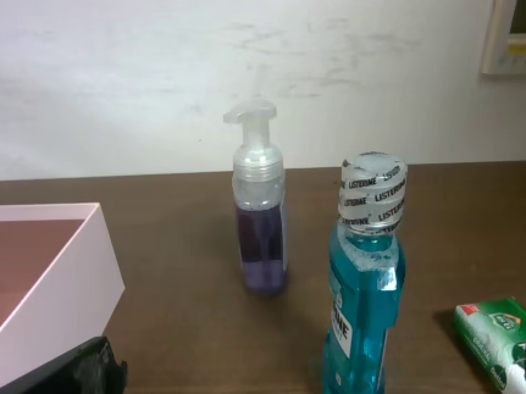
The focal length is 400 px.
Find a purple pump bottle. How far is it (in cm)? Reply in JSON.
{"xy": [260, 177], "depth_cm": 31.7}
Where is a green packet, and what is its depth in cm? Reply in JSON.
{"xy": [496, 323], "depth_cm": 29.3}
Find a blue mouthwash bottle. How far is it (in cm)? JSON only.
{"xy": [365, 251], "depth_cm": 19.0}
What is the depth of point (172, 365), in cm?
29.9
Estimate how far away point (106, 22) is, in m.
0.510
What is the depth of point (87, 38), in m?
0.518
